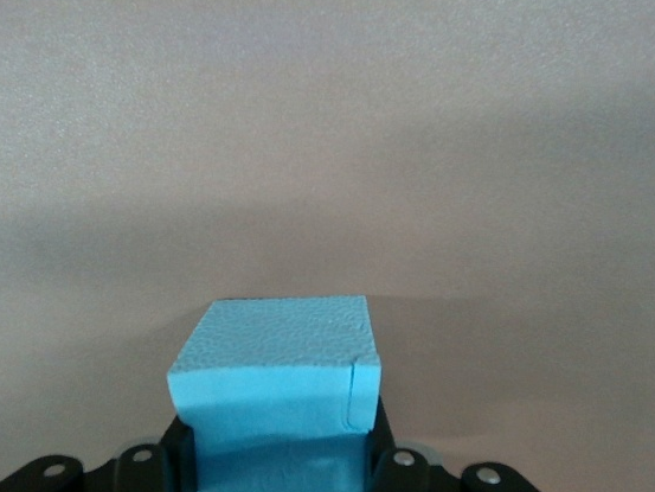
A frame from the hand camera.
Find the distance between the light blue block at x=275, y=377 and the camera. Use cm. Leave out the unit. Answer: 12.4
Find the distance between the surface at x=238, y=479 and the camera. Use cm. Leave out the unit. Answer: 13.2
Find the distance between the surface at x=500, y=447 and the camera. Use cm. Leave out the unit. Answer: 19.3
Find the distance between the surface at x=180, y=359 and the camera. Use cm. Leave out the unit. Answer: 13.0
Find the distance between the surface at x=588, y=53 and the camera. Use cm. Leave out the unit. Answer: 15.2
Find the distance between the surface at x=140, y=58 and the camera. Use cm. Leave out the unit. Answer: 15.6
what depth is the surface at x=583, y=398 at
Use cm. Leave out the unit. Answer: 18.6
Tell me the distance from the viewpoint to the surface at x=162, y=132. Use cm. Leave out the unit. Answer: 16.2
